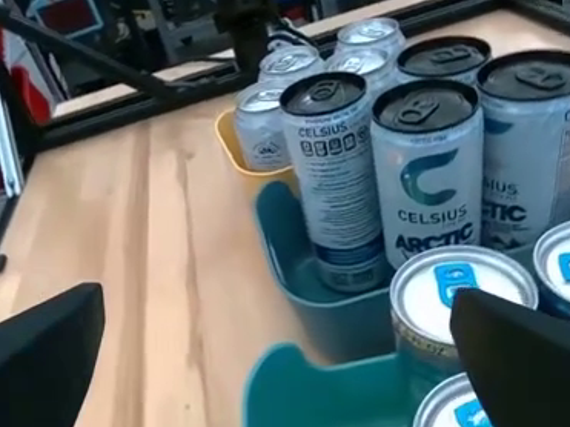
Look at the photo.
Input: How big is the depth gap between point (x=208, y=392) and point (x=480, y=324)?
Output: Roughly 24.4 cm.
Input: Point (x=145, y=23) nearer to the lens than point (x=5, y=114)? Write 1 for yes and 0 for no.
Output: 0
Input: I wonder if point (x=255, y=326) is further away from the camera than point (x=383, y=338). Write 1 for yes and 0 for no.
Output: 1
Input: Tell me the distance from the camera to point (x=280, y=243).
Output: Estimated at 39.5 cm.
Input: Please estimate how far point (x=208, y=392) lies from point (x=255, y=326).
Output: Somewhere around 6.3 cm.
